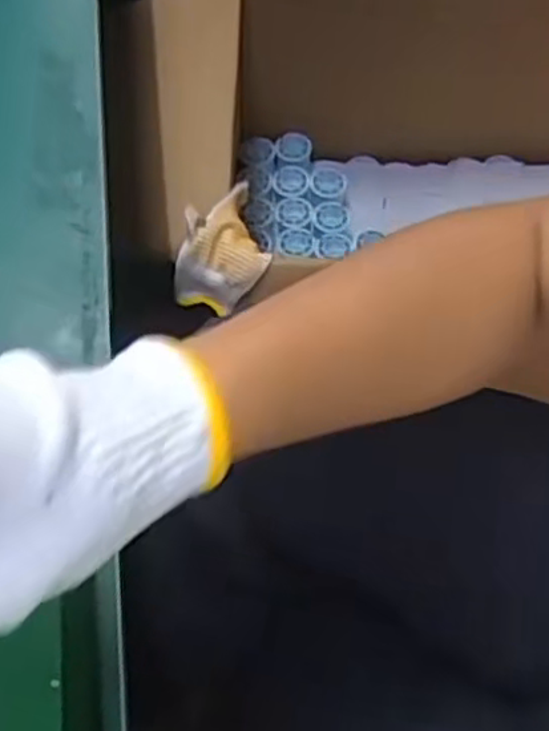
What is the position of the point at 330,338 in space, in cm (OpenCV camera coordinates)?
(2.3, -1.1, 34.0)

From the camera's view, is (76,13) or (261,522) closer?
(261,522)

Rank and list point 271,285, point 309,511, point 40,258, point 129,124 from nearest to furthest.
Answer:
point 309,511 → point 40,258 → point 271,285 → point 129,124

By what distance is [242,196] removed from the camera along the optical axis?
35.99 inches

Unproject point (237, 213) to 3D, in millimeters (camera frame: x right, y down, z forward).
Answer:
(-40, -163, 880)

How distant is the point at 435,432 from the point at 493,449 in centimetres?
3.1

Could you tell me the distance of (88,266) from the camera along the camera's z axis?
494 mm

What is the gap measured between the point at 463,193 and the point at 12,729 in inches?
46.24

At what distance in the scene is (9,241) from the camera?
505mm

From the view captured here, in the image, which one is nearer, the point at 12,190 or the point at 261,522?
the point at 261,522

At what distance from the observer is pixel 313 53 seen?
4.051 feet

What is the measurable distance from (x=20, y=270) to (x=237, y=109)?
81.8cm

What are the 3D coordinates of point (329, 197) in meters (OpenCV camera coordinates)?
(0.083, -0.258, 1.261)

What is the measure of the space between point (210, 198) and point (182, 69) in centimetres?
18.5

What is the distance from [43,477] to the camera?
0.237 metres

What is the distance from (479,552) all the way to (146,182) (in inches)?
34.84

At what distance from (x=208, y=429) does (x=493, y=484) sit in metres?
0.210

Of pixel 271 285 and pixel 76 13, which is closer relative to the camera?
pixel 76 13

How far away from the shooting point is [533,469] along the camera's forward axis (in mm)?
427

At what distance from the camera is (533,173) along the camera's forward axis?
1.337 m

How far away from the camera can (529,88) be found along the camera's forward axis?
1.318 meters

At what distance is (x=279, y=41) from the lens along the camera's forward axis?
1.215 meters

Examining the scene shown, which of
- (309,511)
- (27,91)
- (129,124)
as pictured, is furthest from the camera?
(129,124)
